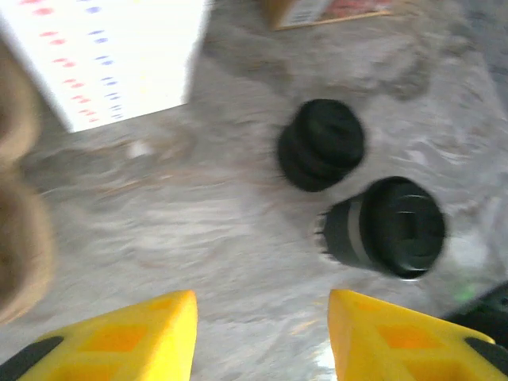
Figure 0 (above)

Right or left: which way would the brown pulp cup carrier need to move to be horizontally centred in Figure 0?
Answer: right
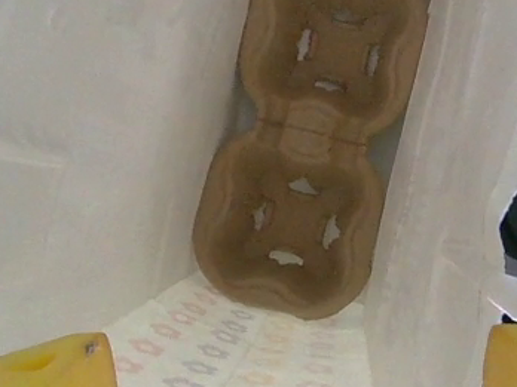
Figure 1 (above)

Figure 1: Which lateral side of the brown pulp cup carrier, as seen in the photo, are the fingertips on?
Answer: left
